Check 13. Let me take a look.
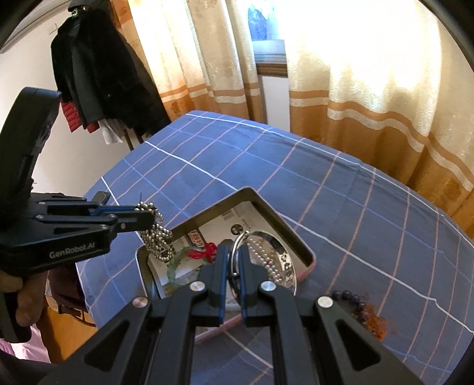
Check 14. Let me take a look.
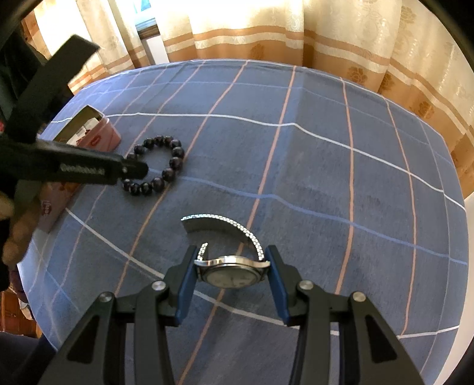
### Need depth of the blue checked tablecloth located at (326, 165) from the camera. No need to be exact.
It's about 17 centimetres away.

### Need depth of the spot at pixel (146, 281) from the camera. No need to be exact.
Approximately 13 centimetres.

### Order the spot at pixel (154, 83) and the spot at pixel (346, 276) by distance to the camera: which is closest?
The spot at pixel (346, 276) is the nearer one.

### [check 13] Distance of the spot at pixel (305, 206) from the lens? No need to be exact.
The spot at pixel (305, 206) sits about 28 centimetres away.

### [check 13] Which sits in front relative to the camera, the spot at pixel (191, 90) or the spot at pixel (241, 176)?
The spot at pixel (241, 176) sits closer.

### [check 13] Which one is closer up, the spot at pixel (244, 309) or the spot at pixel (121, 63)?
The closer one is the spot at pixel (244, 309).

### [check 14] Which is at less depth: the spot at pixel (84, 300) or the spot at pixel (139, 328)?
Pretty sure it's the spot at pixel (139, 328).

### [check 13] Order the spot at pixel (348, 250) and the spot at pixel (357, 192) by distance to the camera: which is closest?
It's the spot at pixel (348, 250).

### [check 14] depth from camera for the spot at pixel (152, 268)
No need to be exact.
Roughly 13 centimetres.

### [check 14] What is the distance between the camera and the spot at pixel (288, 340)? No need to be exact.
The depth is 10 centimetres.

